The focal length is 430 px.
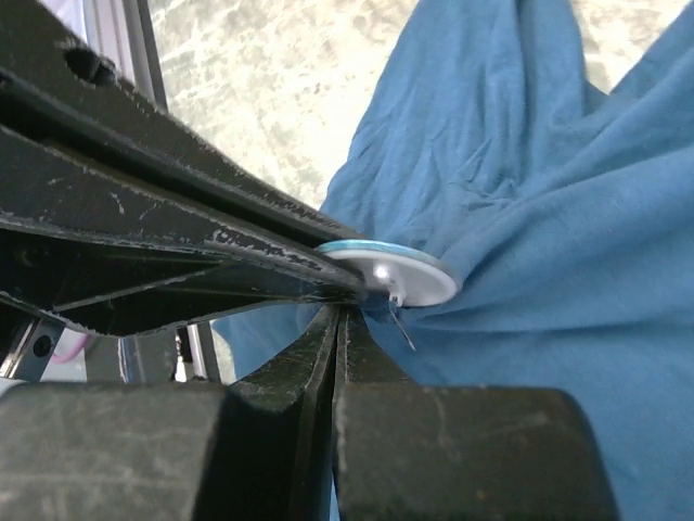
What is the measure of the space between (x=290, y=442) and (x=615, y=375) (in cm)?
17.3

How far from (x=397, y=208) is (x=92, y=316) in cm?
16.3

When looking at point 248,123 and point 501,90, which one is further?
point 248,123

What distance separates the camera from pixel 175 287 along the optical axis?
0.410ft

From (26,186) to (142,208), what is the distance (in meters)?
0.019

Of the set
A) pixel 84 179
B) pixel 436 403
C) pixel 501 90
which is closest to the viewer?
pixel 436 403

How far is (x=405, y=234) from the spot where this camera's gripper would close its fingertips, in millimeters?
93

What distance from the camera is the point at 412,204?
23.6 centimetres

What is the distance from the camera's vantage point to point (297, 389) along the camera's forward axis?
7.5 centimetres

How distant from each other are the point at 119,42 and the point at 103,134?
45.9 centimetres

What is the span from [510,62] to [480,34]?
24 mm

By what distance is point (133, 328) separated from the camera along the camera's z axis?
0.125 m

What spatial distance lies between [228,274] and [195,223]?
0.94 inches

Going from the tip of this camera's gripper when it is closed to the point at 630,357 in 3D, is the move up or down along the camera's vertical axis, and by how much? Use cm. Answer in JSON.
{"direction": "down", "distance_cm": 2.2}

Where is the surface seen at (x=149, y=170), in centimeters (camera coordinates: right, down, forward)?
(-4.5, -1.9, 9.2)

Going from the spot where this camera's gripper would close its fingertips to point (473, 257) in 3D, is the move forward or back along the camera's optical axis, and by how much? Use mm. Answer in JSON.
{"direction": "forward", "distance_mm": 37}

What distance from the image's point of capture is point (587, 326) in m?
0.184

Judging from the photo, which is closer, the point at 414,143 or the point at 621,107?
the point at 621,107

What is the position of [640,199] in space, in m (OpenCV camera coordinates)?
(0.116, -0.024, 0.172)

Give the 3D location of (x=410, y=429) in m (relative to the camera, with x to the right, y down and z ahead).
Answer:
(0.004, 0.013, 0.032)

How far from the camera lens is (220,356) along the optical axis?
30.4cm

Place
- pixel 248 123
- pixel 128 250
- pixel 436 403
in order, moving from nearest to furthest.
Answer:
pixel 436 403 → pixel 128 250 → pixel 248 123

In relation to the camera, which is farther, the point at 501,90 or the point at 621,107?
the point at 501,90

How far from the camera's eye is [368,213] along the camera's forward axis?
0.822ft

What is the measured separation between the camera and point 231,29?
359 millimetres

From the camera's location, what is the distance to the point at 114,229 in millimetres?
84

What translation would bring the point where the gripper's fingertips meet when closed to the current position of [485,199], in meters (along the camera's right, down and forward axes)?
(0.071, -0.049, 0.067)
